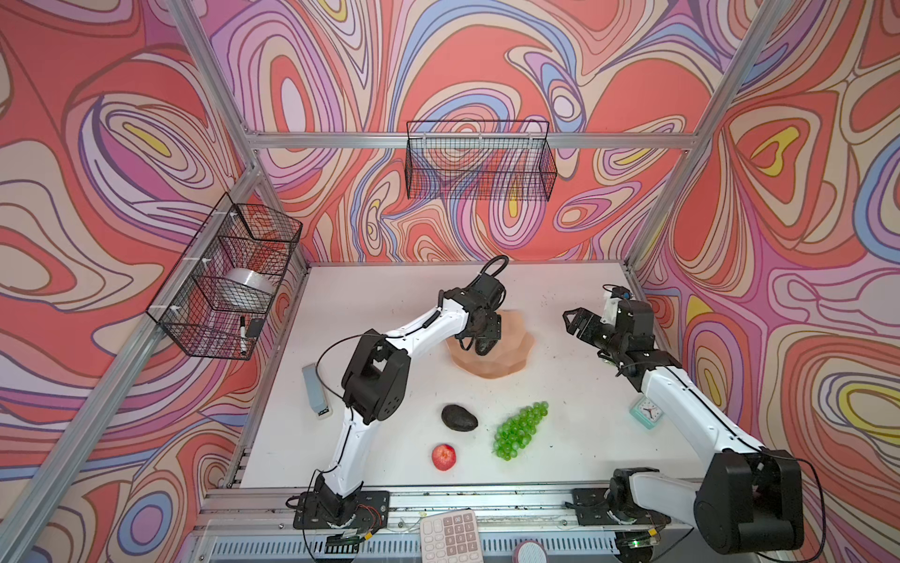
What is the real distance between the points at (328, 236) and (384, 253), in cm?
19.7
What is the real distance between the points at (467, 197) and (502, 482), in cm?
80.7
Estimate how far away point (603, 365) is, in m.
0.989
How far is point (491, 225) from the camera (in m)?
1.169
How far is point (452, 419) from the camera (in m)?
0.827
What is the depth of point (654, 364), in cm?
59.8
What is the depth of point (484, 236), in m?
1.209
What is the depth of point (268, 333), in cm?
105.4
